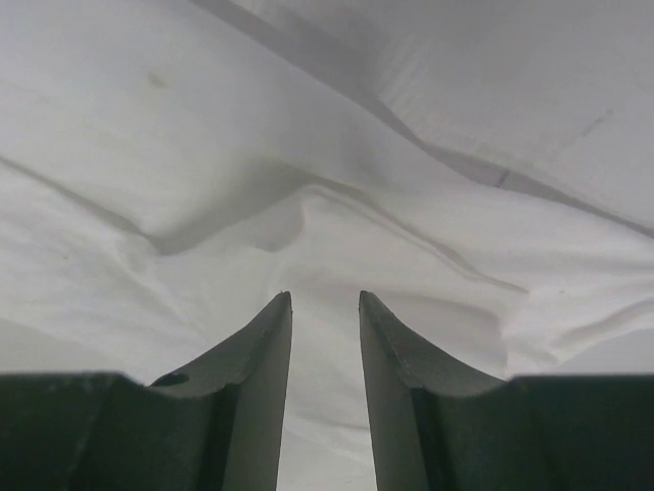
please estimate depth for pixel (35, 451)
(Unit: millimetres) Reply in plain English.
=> The depth of pixel (35, 451) is 30 mm.
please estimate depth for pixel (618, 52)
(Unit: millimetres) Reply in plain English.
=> The depth of pixel (618, 52) is 139 mm.
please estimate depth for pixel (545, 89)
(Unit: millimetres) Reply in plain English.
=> The depth of pixel (545, 89) is 147 mm.
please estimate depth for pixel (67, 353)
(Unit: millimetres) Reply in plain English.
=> The depth of pixel (67, 353) is 256 mm.
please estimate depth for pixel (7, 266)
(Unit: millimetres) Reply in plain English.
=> The depth of pixel (7, 266) is 205 mm.
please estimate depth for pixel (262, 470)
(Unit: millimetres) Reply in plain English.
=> The depth of pixel (262, 470) is 78 mm.
